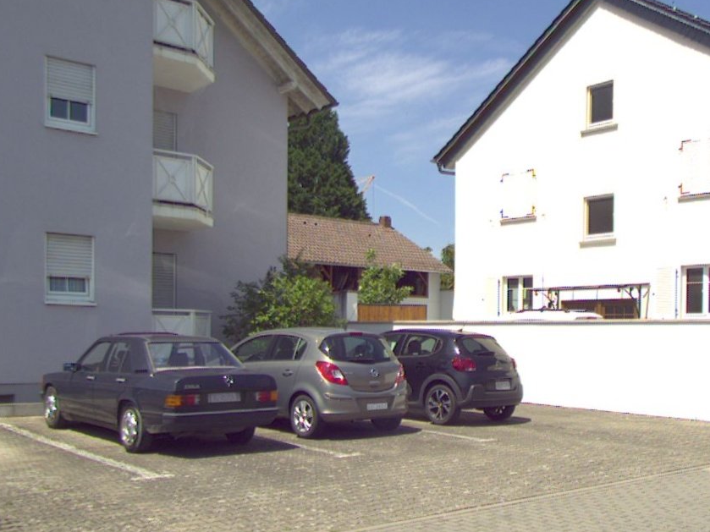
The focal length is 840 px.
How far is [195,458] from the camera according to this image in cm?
939

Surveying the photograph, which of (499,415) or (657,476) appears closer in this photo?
(657,476)

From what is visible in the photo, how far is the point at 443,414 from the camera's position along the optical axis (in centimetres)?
1436

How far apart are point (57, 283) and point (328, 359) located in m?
5.93

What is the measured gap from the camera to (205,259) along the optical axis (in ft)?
60.5

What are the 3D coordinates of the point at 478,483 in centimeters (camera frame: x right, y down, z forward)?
(121, 204, 803)

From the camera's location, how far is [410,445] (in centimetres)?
1047

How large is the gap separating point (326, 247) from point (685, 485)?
28207 millimetres

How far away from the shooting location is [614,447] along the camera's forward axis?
10.4 metres

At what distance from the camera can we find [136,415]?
391 inches

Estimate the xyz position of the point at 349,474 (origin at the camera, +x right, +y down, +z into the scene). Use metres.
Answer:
(-0.06, 2.05, 8.41)

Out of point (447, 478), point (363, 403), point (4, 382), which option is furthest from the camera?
point (4, 382)

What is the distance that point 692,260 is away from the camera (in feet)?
64.5

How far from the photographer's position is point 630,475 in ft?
28.0

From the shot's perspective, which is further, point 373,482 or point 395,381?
point 395,381

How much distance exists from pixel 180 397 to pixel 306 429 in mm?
2411

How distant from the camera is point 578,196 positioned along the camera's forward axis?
73.4 ft

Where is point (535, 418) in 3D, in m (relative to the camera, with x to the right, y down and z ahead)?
(3.04, 2.47, 13.91)

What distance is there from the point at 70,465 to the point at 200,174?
28.8ft

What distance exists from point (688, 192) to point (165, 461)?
49.8 feet

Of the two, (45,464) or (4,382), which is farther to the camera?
(4,382)

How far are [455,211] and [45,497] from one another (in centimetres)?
1985

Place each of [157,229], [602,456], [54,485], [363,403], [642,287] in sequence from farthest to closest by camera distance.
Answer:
[642,287] > [157,229] > [363,403] > [602,456] > [54,485]
